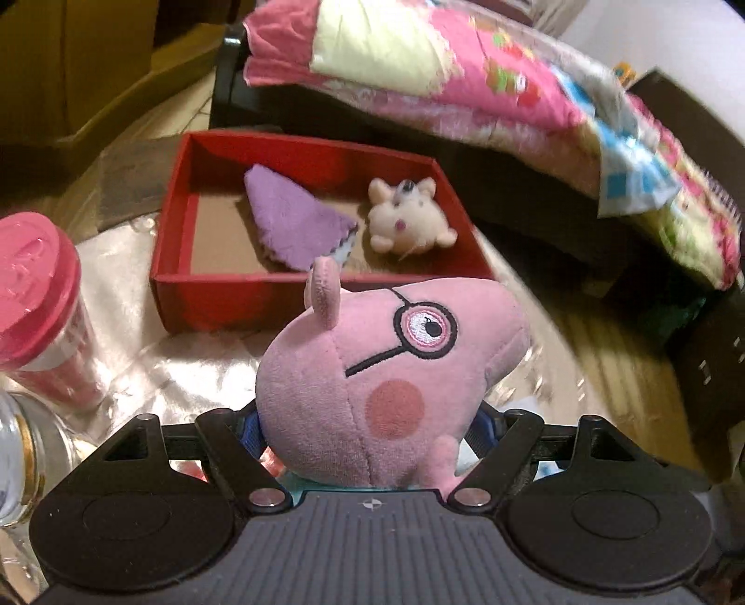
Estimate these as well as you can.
Question: If something were placed exactly halfway between the cream plush at pixel (410, 219) and the shiny worktop at pixel (140, 326), would it appear to the right of the cream plush at pixel (410, 219)?
Answer: no

Question: Picture this frame reflected across its vertical center line. On which side of the pink pig toy at pixel (391, 377), right or left, does the shiny worktop at pixel (140, 326) land?
Answer: right

Question: Is the sign of range_to(the shiny worktop at pixel (140, 326)) minus range_to(the pink pig toy at pixel (391, 377)) positive or negative?
Answer: positive

